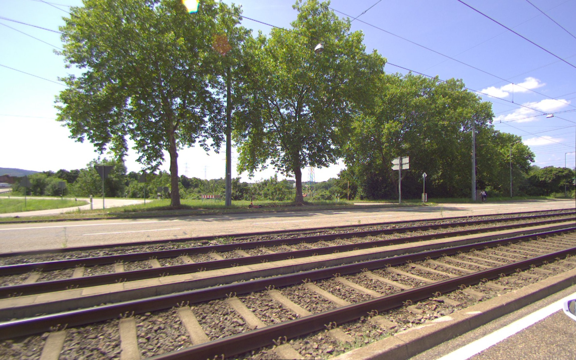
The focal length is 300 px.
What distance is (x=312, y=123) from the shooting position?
2350 cm

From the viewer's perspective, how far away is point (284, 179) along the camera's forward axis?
50975 millimetres

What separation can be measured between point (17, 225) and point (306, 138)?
1745 cm

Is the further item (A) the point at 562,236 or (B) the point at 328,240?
(A) the point at 562,236

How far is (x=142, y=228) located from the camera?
10762mm

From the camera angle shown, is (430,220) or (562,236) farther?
(430,220)

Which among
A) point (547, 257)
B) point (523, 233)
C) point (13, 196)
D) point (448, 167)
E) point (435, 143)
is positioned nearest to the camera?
point (547, 257)

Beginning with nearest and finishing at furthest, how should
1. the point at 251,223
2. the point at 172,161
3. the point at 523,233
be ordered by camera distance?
the point at 523,233
the point at 251,223
the point at 172,161

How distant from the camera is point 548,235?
10.1 metres

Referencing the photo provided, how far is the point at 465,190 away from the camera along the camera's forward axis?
47.6 meters

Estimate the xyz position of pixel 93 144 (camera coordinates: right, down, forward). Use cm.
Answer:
(-1163, -215, 1742)

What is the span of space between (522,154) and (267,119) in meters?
45.8

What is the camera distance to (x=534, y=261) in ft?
20.8

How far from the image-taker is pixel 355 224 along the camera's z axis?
11.0 metres

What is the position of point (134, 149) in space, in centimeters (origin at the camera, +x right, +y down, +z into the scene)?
(-1089, -218, 2067)

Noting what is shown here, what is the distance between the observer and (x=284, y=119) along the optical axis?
2454 cm

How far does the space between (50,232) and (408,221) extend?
13202 mm

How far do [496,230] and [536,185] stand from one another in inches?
2420

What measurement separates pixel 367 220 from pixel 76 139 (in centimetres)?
1677

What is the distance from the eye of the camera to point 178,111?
85.3 feet

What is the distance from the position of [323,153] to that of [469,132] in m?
28.2

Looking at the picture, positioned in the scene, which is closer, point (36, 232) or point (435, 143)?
point (36, 232)

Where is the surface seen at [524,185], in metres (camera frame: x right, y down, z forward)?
(43.08, 0.52, 54.36)
